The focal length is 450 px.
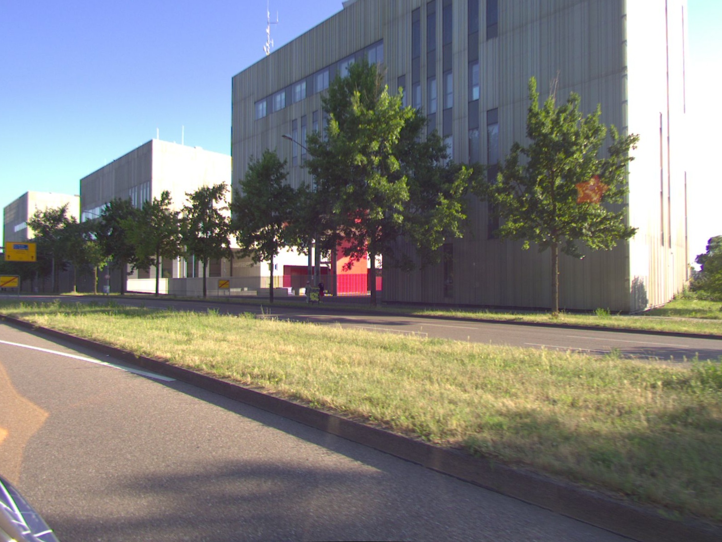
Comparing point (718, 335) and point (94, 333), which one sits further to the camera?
point (718, 335)

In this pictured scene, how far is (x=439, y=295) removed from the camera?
29966 millimetres

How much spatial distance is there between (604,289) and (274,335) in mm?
19160

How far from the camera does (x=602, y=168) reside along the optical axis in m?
17.5

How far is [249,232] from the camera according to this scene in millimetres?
31473

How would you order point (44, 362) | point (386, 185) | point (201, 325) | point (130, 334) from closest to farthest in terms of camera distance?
point (44, 362), point (130, 334), point (201, 325), point (386, 185)

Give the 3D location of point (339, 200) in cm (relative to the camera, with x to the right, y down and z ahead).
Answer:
(-121, -393, 2591)

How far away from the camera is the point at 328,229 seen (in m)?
27.8

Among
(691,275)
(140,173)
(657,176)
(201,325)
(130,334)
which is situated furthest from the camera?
(140,173)

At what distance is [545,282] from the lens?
25.0m

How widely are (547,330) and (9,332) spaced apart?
56.4ft

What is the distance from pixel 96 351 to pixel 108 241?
50755 millimetres

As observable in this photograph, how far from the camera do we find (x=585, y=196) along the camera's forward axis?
1692cm

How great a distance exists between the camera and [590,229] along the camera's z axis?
18.5m

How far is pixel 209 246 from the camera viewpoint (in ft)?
124

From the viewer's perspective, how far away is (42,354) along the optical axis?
919cm

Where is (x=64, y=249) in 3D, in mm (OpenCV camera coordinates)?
(-46152, -3258, 70264)

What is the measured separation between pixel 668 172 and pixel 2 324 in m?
36.8

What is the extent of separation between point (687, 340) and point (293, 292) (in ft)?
105

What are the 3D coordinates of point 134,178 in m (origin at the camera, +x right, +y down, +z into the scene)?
(-34.77, -13.73, 69.17)

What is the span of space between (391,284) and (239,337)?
2320cm

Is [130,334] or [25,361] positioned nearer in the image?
[25,361]

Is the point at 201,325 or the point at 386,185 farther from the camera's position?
the point at 386,185
